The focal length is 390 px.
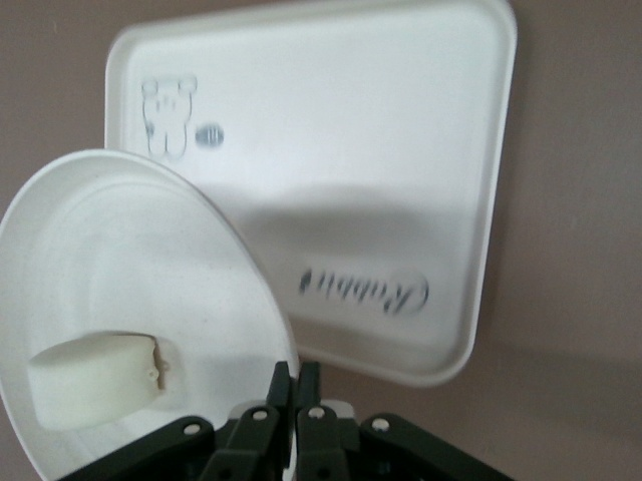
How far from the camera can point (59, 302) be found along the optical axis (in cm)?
21.7

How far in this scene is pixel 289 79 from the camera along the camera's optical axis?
0.815 feet

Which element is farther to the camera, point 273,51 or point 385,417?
point 273,51

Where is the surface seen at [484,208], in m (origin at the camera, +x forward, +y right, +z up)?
(0.207, 0.086, 0.018)

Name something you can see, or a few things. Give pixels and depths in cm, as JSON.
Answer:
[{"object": "bun", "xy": [96, 378], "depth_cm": 18.4}, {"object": "plate", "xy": [129, 251], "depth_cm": 19.8}]

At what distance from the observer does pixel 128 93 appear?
12.30 inches

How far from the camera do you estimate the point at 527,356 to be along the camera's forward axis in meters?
0.208

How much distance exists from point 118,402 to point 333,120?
0.633ft

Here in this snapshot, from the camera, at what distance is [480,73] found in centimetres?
20.0

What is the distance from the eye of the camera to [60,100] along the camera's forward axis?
35.8 cm

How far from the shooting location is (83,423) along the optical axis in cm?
18.3

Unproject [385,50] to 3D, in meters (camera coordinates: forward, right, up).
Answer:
(0.221, 0.036, 0.110)

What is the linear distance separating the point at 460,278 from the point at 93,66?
34.7 centimetres

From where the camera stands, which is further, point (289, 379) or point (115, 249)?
point (115, 249)

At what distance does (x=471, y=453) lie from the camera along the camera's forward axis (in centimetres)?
22.4

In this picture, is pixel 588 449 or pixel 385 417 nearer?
pixel 385 417

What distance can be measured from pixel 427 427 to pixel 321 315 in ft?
0.307

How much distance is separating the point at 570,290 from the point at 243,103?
8.96 inches
